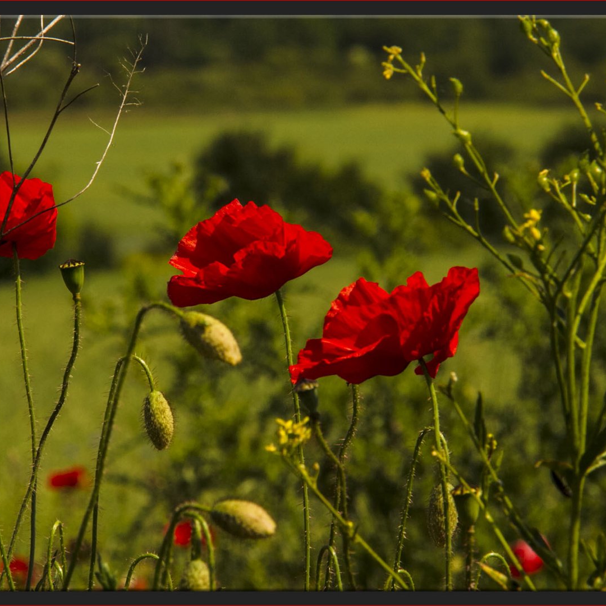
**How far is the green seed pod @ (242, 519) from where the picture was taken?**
0.541 m

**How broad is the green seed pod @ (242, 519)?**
0.014 m

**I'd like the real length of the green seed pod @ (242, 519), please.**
0.024 m

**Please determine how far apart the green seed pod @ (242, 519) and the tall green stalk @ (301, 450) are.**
0.046 m

